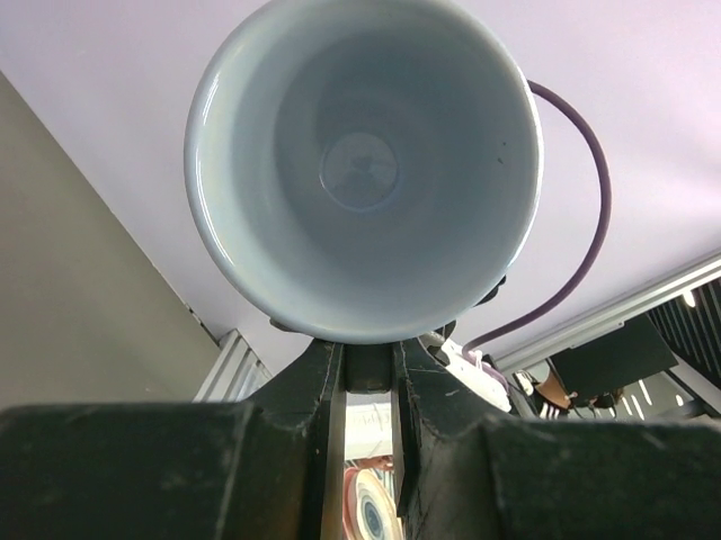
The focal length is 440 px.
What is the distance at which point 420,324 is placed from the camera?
118 millimetres

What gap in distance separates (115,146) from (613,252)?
0.825 meters

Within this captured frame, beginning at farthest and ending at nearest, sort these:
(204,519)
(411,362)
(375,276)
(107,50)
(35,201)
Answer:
(107,50) > (35,201) > (375,276) > (411,362) > (204,519)

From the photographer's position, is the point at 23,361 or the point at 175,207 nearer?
the point at 23,361

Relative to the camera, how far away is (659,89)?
2.121 ft

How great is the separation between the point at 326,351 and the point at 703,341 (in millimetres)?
4588

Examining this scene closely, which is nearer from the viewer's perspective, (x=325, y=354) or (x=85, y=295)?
(x=325, y=354)

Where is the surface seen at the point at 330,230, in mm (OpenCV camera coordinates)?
(-12, -13, 144)

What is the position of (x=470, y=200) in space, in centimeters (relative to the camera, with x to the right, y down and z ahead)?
(3.0, -2.0, 12.8)

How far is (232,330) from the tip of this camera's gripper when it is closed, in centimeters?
68.1

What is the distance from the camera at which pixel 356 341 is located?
0.119 meters

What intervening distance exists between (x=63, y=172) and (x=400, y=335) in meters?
0.644

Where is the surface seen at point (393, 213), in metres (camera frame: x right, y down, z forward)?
(0.009, -0.019, 0.146)

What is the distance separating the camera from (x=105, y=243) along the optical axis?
59.2cm

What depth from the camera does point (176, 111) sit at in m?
0.646

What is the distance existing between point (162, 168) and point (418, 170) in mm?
638

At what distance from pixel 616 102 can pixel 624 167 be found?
0.102m

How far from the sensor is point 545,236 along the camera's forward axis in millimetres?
732

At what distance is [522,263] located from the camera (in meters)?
0.748

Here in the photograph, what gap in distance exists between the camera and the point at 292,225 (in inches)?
5.37

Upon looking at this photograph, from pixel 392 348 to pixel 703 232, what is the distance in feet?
2.756

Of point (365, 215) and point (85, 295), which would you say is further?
point (85, 295)

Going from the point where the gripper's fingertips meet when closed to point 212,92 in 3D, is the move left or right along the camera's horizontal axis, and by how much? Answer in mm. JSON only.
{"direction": "left", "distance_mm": 39}

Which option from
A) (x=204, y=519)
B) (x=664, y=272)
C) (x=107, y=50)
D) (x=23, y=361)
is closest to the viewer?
(x=204, y=519)

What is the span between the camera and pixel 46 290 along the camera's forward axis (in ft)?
1.546

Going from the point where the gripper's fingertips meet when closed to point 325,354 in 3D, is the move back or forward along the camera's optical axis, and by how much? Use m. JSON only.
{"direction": "back", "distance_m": 0.043}

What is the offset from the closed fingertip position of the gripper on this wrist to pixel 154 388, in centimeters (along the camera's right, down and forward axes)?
(-26.5, 12.8, 39.6)
